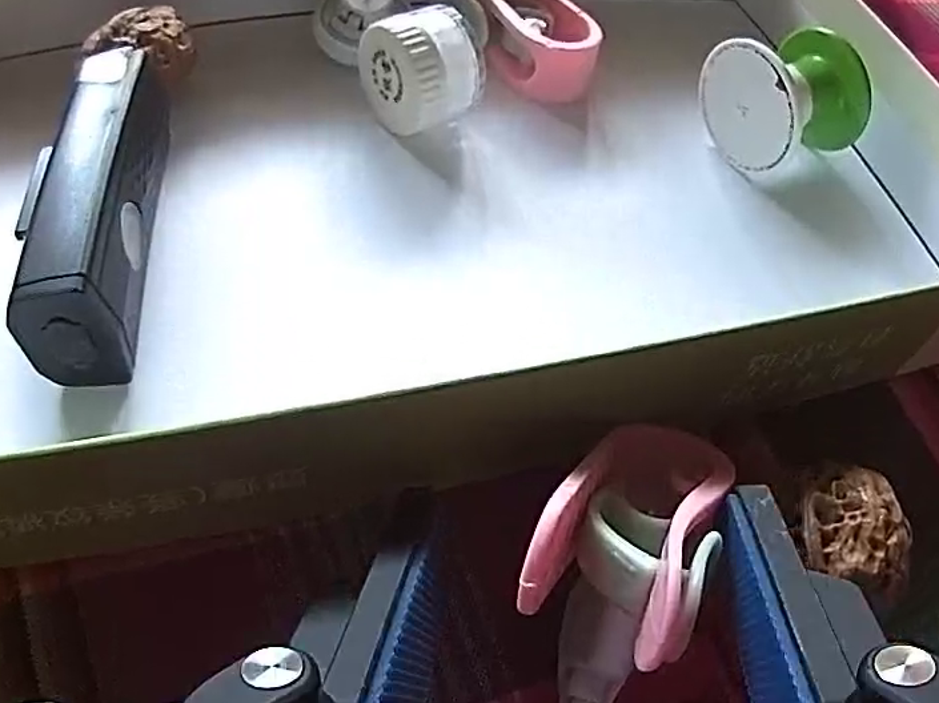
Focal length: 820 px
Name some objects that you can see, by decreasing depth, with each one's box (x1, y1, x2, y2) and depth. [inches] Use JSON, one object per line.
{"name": "green white suction hook", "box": [699, 27, 872, 176], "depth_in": 7.5}
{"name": "white plastic knob", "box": [358, 3, 483, 137], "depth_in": 6.6}
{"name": "pink plastic clip", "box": [517, 425, 734, 671], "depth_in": 5.0}
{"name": "black rectangular device", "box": [5, 45, 169, 386], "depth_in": 4.7}

